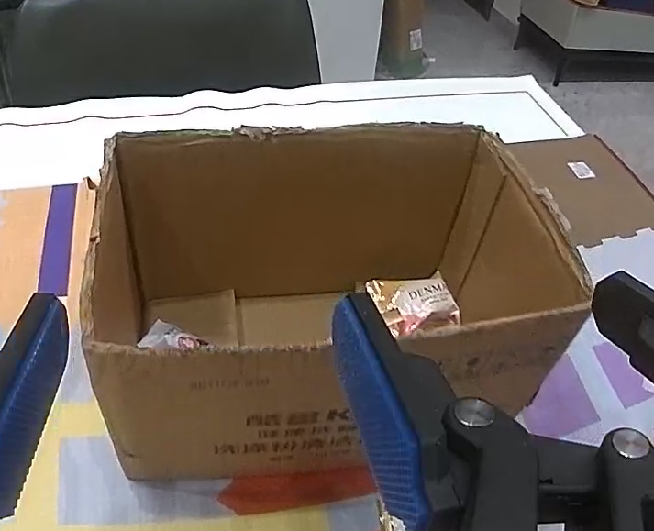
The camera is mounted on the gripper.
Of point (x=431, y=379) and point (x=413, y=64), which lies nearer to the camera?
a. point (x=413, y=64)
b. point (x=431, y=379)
b
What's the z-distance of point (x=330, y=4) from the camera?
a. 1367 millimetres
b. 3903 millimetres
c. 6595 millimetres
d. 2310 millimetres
a
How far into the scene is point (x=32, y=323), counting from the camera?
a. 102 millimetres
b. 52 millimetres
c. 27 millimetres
a
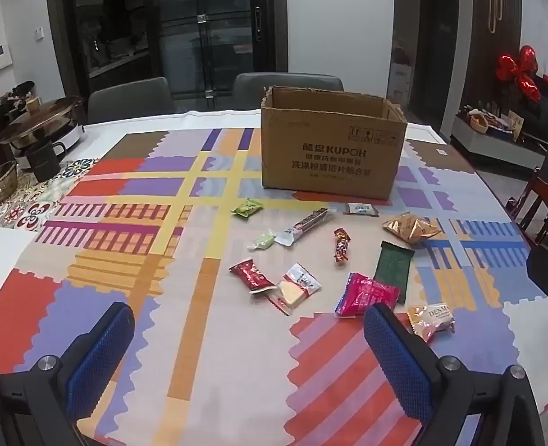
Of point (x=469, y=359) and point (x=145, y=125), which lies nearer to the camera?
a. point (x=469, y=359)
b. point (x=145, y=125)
a
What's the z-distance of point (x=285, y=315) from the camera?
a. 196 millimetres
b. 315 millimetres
b
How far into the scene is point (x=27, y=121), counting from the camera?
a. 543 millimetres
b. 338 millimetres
a
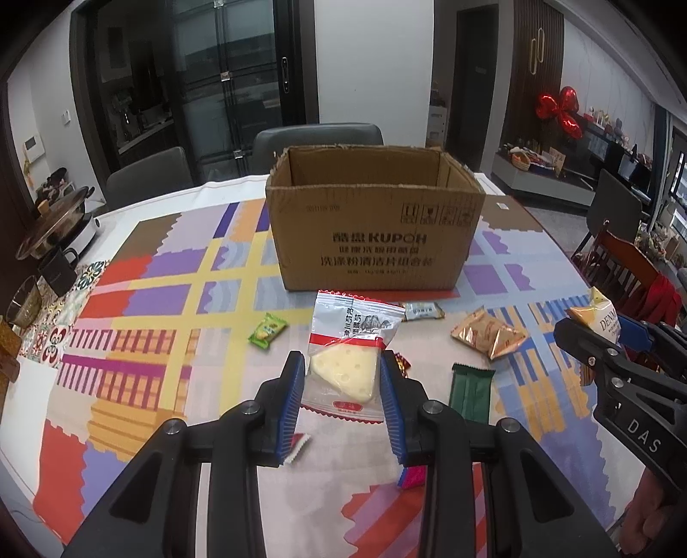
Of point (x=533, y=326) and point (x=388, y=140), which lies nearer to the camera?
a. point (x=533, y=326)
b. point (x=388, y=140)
a
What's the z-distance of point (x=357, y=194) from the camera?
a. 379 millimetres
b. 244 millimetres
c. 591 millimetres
b
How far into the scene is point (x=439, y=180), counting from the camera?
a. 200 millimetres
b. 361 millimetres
b
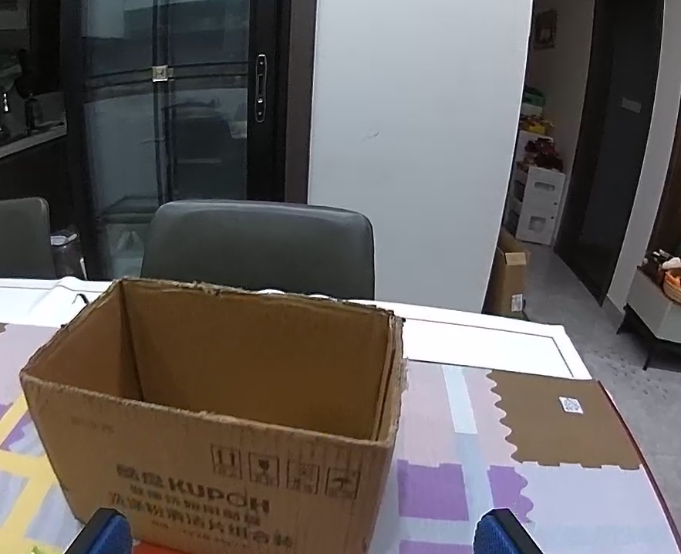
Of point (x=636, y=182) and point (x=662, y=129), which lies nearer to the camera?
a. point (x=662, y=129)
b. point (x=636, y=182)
a
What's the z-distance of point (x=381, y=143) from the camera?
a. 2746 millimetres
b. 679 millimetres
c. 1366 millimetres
c
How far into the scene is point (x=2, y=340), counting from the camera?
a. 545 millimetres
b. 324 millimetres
a
